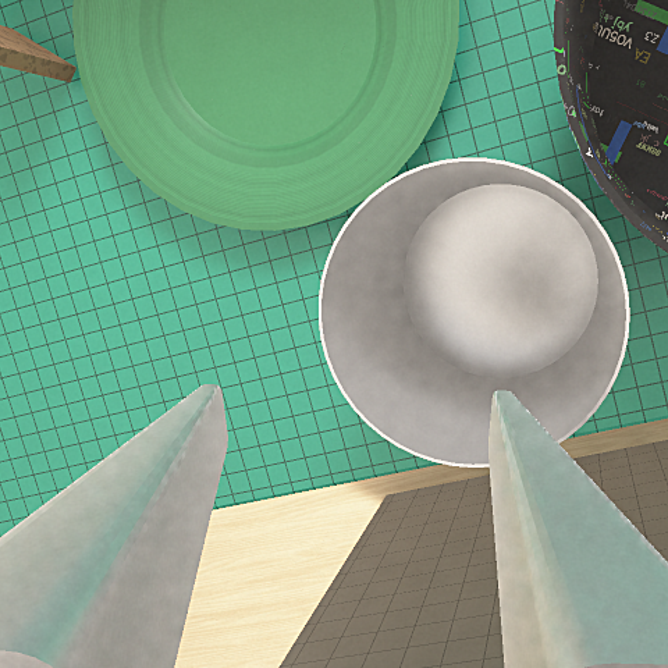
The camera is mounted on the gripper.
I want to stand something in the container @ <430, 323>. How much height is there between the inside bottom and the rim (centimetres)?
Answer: Roughly 10.9 centimeters.
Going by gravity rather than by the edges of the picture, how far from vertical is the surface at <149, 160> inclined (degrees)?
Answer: Roughly 73 deg.
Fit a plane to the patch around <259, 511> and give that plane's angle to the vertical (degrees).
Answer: Roughly 90 deg.
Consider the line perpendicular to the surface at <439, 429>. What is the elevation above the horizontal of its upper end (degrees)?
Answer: Roughly 1 deg.
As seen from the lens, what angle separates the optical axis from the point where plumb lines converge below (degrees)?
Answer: Roughly 19 deg.
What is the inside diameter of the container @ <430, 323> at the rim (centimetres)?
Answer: Roughly 9.4 centimeters.
